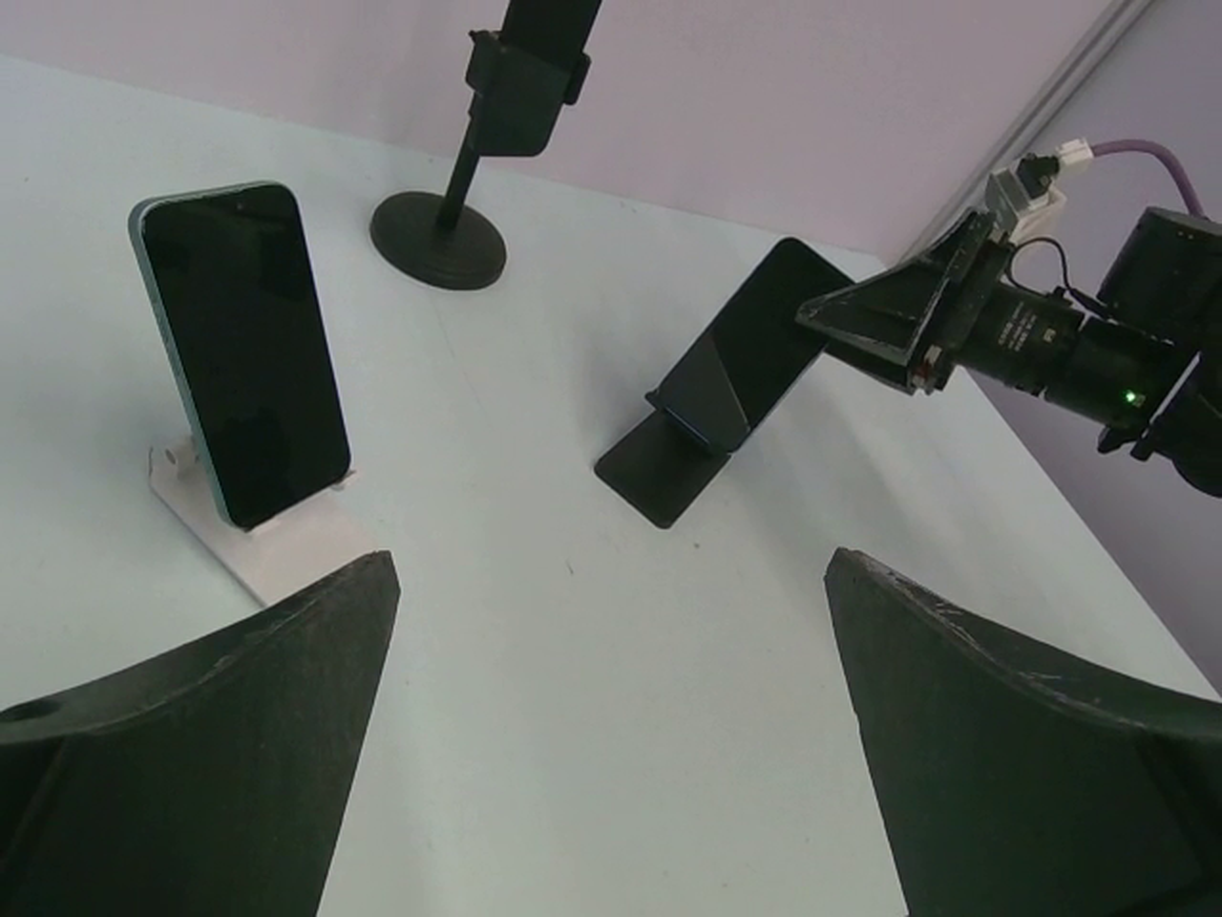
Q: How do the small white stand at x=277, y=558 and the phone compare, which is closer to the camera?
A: Looks like the phone.
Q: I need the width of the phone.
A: 6.9 cm or so.
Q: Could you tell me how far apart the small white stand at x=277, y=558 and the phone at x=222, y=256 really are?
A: I get 16.2 cm.
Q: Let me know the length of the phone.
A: About 14.3 cm.
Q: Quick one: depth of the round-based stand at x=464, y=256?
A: It's 60.7 cm away.
